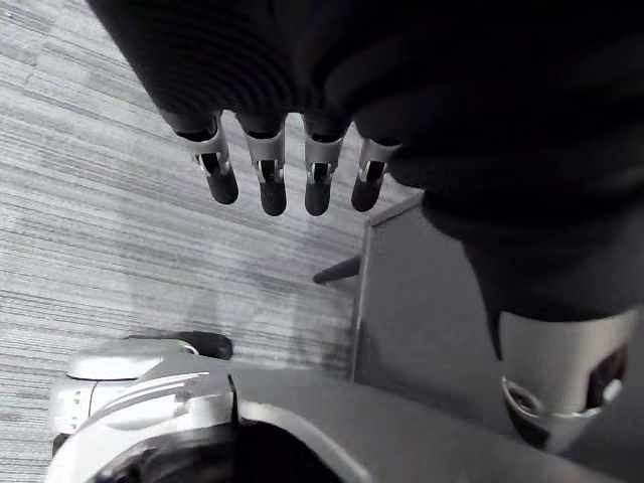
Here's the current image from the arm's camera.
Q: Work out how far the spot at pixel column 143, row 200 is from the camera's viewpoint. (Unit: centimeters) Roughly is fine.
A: 53 cm.
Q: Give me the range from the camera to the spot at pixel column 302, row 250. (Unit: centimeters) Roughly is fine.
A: 65 cm.
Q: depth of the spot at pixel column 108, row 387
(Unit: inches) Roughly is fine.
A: 9 in.
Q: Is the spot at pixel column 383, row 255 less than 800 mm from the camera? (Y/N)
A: Y.
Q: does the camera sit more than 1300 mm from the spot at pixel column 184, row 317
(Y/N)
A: N.
